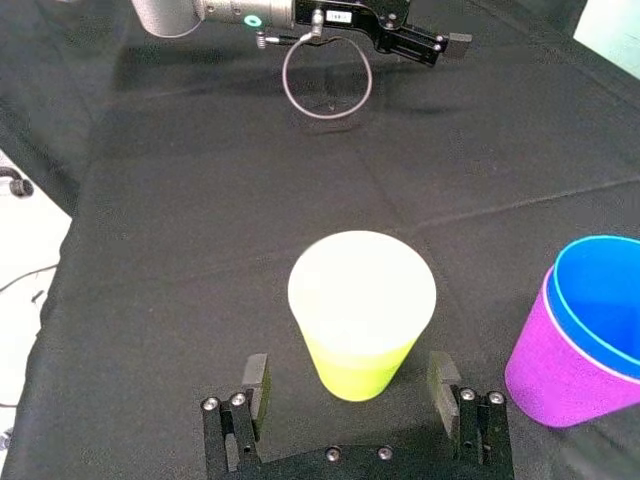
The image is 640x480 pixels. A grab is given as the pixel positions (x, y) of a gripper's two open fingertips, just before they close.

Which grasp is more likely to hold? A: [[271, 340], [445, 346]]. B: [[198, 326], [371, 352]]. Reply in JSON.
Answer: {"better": "A", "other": "finger_hits_object"}

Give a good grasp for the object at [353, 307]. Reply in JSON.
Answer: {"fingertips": [[273, 313], [444, 333]]}

